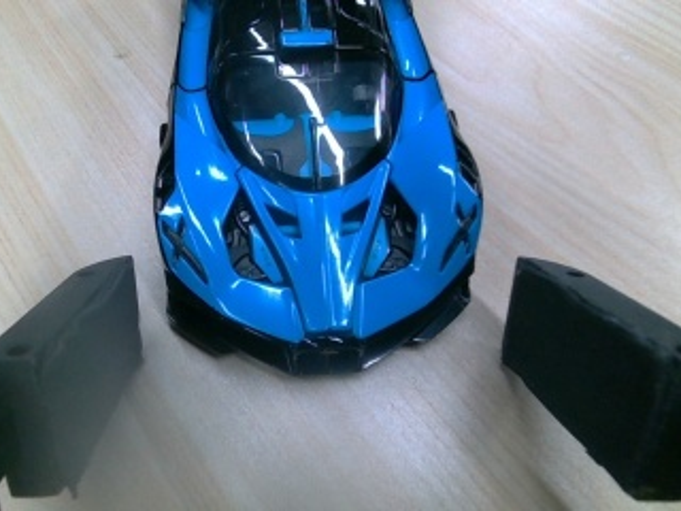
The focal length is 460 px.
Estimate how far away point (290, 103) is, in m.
0.104
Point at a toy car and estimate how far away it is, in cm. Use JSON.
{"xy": [320, 192], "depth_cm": 9.6}
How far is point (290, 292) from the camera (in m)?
0.090
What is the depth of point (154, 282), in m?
0.111
